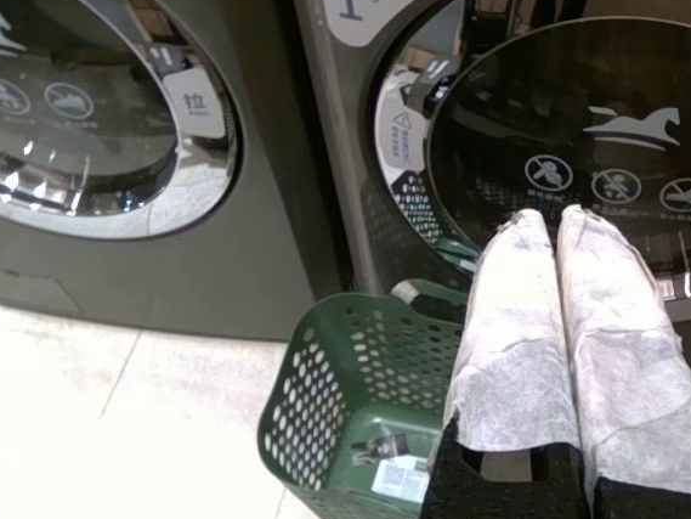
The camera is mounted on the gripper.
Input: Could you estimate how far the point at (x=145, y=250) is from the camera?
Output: 118.2 cm
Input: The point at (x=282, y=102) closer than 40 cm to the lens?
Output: nope
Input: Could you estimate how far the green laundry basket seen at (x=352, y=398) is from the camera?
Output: 119.5 cm
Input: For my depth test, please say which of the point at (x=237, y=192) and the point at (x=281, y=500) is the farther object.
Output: the point at (x=281, y=500)
